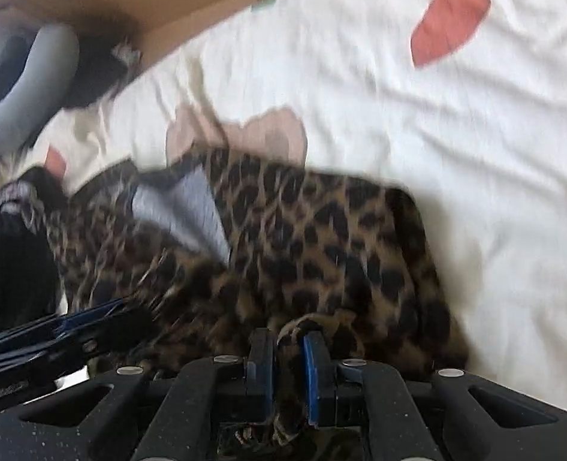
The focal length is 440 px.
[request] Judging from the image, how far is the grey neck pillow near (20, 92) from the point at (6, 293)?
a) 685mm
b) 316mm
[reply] b
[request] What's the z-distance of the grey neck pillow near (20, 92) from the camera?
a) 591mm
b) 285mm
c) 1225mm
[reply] a
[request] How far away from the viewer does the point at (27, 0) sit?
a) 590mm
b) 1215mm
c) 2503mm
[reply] a
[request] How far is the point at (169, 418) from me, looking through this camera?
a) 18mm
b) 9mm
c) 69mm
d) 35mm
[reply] c
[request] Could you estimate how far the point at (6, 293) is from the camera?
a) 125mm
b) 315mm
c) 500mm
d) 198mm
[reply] c
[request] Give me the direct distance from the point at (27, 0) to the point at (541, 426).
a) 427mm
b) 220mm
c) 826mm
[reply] c
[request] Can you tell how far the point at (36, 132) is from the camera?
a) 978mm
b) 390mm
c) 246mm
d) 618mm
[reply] d
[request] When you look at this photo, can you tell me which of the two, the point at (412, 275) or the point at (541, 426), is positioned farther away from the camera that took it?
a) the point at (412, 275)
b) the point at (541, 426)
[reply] a
